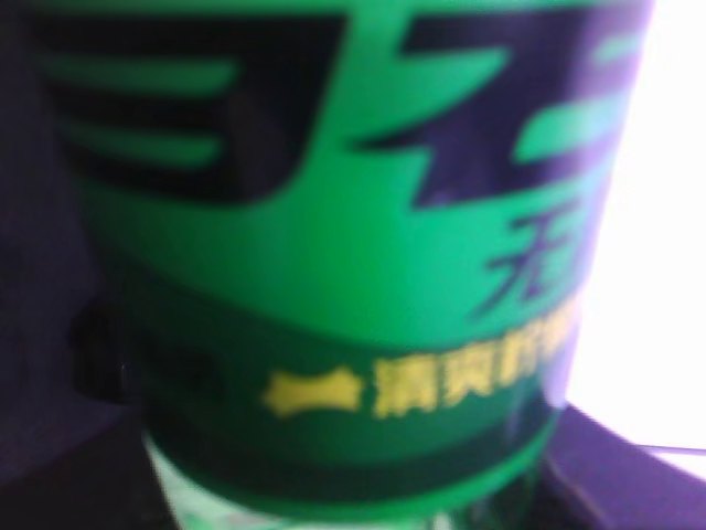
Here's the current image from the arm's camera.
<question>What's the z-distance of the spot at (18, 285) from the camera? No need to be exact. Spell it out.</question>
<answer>Two hundred millimetres</answer>
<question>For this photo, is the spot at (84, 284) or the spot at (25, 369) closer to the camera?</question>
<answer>The spot at (25, 369)</answer>
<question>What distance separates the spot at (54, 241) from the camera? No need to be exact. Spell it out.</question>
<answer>Two hundred eighteen millimetres</answer>
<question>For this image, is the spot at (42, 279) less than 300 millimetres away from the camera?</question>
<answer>Yes</answer>
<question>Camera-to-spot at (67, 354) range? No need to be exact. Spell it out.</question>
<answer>Two hundred twenty-five millimetres</answer>
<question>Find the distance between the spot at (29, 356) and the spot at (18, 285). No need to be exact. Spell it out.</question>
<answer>Twenty-seven millimetres</answer>
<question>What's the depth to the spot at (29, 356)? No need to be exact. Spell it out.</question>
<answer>Two hundred five millimetres</answer>
